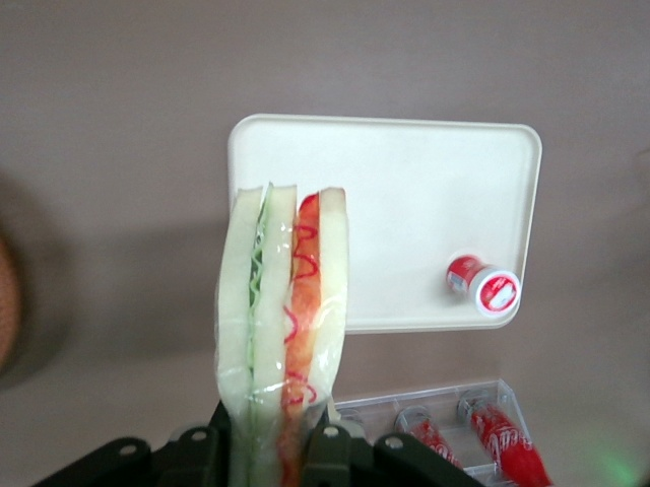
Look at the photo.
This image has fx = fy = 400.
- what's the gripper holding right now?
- a wrapped sandwich
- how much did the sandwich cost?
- can't tell the price from the photo.
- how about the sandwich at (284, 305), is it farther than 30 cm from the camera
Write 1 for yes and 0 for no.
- 0
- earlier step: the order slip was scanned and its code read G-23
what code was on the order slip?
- G-23
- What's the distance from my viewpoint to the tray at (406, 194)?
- 48.6 cm
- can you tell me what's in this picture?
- a black gripper holds a wrapped sandwich near a white tray with a small red and white item on it, and there's a clear container with red-labelled bottles nearby.
